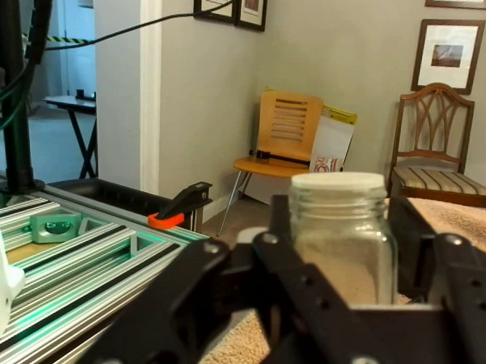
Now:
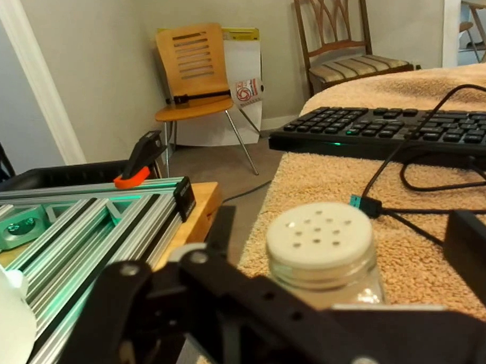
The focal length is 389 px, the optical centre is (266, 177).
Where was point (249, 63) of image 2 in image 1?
[337, 143]
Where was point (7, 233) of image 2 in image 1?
[43, 228]
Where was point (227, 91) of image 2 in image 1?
[307, 162]
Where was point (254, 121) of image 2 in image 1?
hidden
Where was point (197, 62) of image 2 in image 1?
[289, 127]
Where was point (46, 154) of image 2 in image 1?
[127, 165]
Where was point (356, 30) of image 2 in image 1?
[453, 146]
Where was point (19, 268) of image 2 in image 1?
[26, 268]
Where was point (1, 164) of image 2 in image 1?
[92, 158]
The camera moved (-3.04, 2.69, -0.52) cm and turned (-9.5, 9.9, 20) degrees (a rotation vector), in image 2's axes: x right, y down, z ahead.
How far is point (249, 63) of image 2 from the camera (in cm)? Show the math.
Match in image 1: (337, 143)
Lens distortion: small
Without the rotation = (337, 143) rotated by (9.5, -9.9, -20) degrees = (244, 67)
Disparity in x = 244 − 249 = -5 px, too small to triangulate
Estimated depth ≈ 233.0 cm
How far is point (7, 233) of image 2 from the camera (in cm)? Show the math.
Match in image 1: (43, 228)
Lens distortion: small
Without the rotation = (43, 228) rotated by (9.5, -9.9, -20) degrees = (-24, 259)
Disparity in x = -24 − 7 = -31 px
Pixels from centre = -24 − 266 = -290 px
Depth = (focal length × move right − pixels from centre × move ahead) / disparity = (389 × (-3.04) − (-290) × (-0.52)) / (-31) = (-1182.56 − 150.8) / (-31) = -1333.36 / (-31) = 43.0 cm
